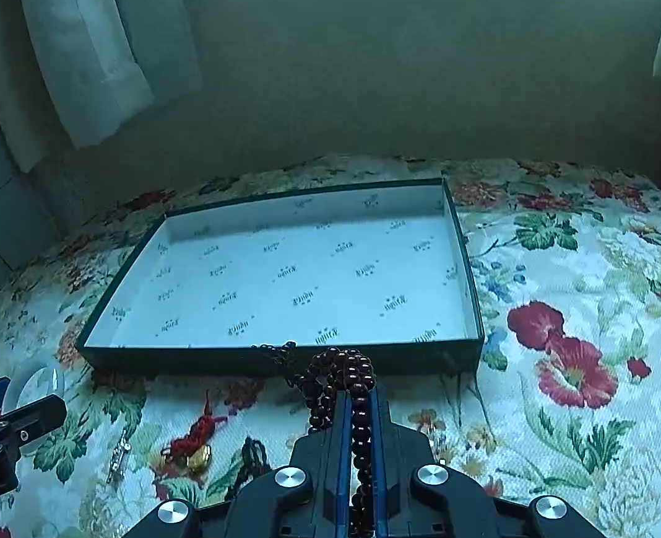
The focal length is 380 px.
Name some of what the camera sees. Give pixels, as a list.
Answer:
- dark bead strand (342, 374)

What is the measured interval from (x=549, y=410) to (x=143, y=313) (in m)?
0.358

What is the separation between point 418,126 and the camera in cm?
57.0

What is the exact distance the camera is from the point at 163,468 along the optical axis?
0.215 m

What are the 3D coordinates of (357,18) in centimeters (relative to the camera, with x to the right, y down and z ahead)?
(3.1, -37.5, 47.9)

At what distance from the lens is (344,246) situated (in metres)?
0.365

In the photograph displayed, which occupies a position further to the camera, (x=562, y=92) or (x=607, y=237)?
(x=562, y=92)

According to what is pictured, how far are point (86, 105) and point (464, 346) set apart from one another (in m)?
0.524

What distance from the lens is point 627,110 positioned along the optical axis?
18.18 inches

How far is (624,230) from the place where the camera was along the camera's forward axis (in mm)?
317

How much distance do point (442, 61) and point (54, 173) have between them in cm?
83.4

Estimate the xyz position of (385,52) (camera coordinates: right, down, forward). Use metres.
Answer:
(0.075, -0.330, 0.505)

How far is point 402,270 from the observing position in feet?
1.060

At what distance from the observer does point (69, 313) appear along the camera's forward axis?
38.1cm

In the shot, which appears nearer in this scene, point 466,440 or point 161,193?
point 466,440

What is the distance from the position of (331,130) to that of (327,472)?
0.585 metres

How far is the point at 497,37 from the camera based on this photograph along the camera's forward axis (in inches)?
17.96

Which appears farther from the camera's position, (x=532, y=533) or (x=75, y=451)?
(x=75, y=451)
